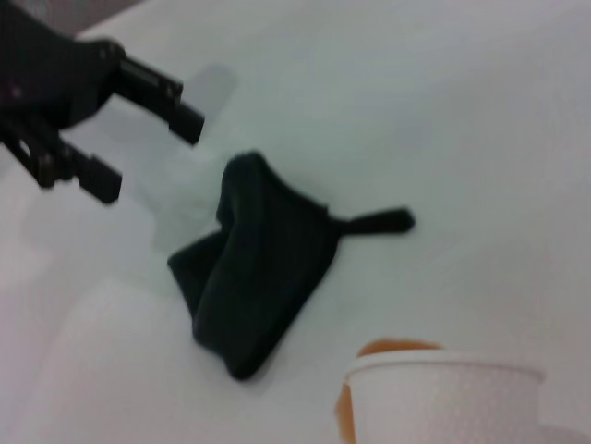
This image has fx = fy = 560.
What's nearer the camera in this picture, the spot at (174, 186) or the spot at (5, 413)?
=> the spot at (5, 413)
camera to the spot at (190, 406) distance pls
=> ~290 millimeters
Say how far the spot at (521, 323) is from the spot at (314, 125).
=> ~199 millimeters
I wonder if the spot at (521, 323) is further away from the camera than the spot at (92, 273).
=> no
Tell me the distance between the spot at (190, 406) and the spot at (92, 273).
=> ~124 millimeters
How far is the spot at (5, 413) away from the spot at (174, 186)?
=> ~173 millimeters
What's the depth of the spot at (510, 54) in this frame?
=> ~398 millimeters
